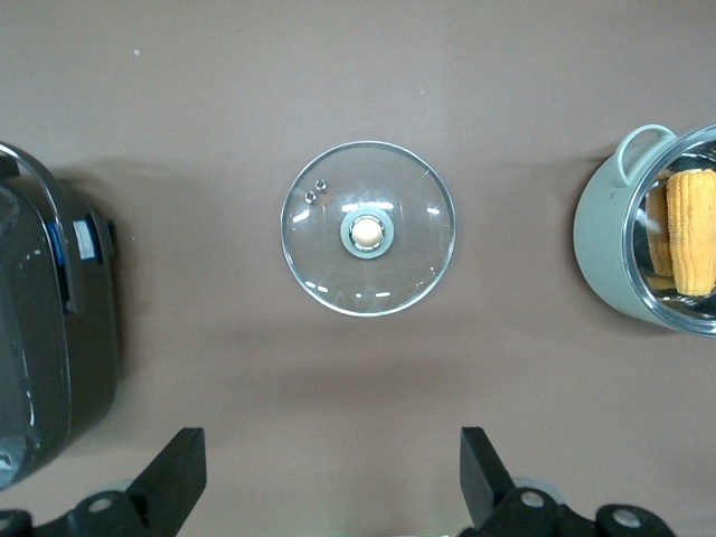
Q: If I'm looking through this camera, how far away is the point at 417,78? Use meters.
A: 0.574 meters
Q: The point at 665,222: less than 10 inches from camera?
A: No
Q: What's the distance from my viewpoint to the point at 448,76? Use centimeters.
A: 57.3 centimeters
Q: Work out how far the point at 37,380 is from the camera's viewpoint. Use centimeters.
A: 44.5 centimeters
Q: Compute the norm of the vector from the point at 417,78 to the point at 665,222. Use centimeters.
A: 37.2 centimeters
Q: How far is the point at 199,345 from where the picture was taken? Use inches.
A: 24.5 inches
